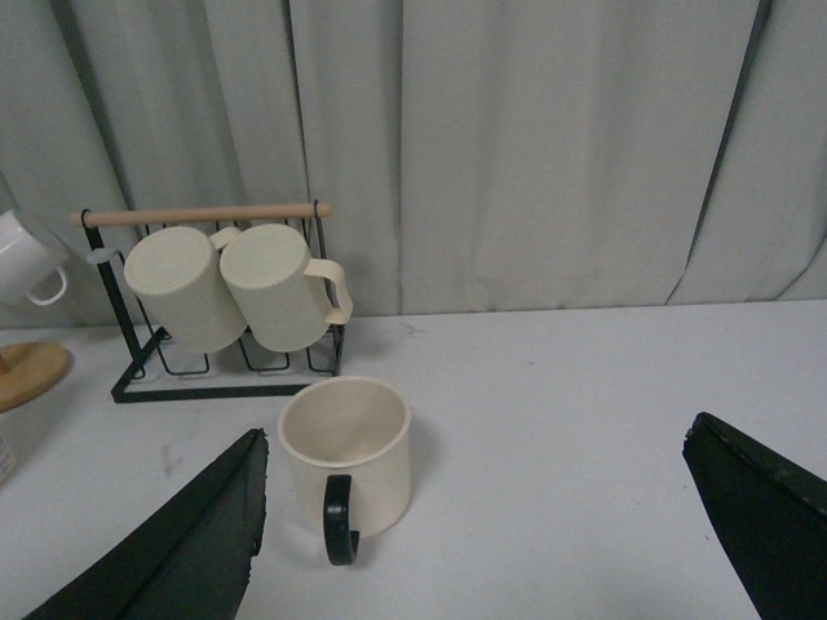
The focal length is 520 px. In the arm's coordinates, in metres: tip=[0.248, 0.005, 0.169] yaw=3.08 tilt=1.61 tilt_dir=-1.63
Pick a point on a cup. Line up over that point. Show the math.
Cup: pixel (343, 429)
Where the gripper would land: below the image
Error right in the image ≈ -0.075 m
Error up in the image ≈ 0.260 m
Image right, in the arm's axes = (cos(yaw), sin(yaw)) = (cos(3.08), sin(3.08)) = (-0.998, 0.062)
Image up, in the arm's axes = (-sin(yaw), cos(yaw)) = (-0.062, -0.998)
Move = error right × image right + error up × image up = -0.075 × (-0.998, 0.062) + 0.260 × (-0.062, -0.998) = (0.059, -0.264) m
New position = tip + move = (0.248, 0.005) + (0.059, -0.264) = (0.307, -0.259) m
Distance to move = √(0.059² + (-0.264)²) = 0.271 m
Already lined up (within 0.02 m)? 0.271 ≥ 0.02, so no
